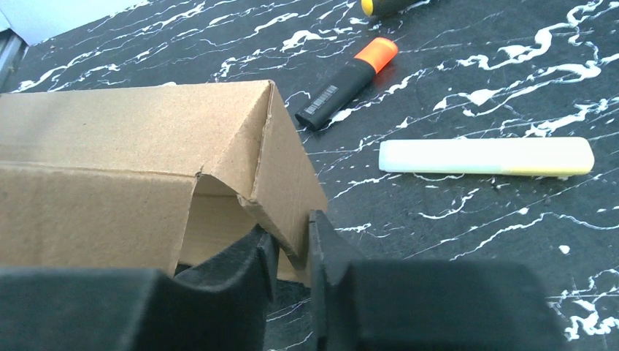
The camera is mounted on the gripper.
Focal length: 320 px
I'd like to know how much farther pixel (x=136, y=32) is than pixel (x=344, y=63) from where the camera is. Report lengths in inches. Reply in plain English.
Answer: The offset in depth of pixel (x=136, y=32) relative to pixel (x=344, y=63) is 5.0 inches.
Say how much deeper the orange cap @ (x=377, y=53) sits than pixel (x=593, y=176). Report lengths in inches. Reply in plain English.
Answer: The distance from the camera to the orange cap @ (x=377, y=53) exceeds that to pixel (x=593, y=176) by 3.1 inches.
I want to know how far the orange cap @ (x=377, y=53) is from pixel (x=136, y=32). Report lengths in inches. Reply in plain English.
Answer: Measured in 3D, the distance from the orange cap @ (x=377, y=53) to pixel (x=136, y=32) is 13.4 inches.
